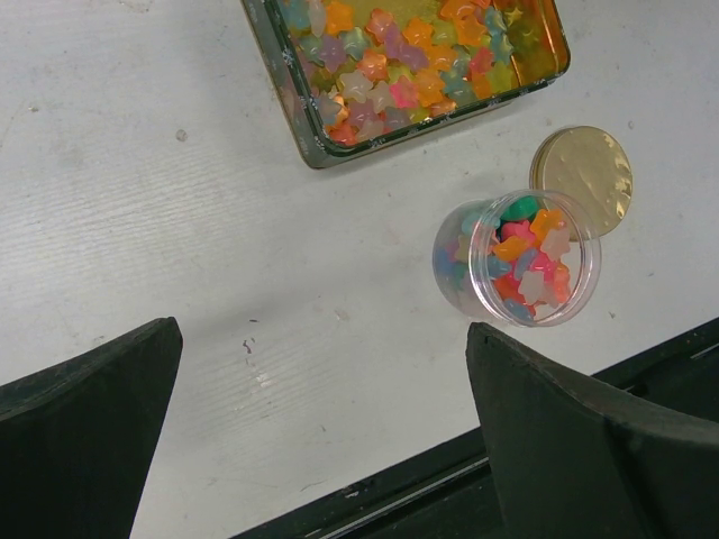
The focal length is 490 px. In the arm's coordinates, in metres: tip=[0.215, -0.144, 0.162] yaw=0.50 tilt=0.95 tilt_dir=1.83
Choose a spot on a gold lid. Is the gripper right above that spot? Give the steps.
Gold lid: pixel (581, 163)
Where the gripper would land: (254, 308)
Gap right in the image ≈ 0.231 m
Gap up in the image ≈ 0.104 m
Image right, in the arm's axes = (cos(yaw), sin(yaw)) = (cos(0.50), sin(0.50)) = (0.878, 0.479)
Image up, in the arm's axes = (-sin(yaw), cos(yaw)) = (-0.479, 0.878)
Move = gap right × image right + gap up × image up = 0.231 × (0.878, 0.479) + 0.104 × (-0.479, 0.878) = (0.153, 0.202) m
Target = tip + move = (0.215, -0.144) + (0.153, 0.202) = (0.368, 0.058) m
Distance to move = √(0.153² + 0.202²) = 0.253 m
Lined up (within 0.02 m)? 0.253 ≥ 0.02, so no
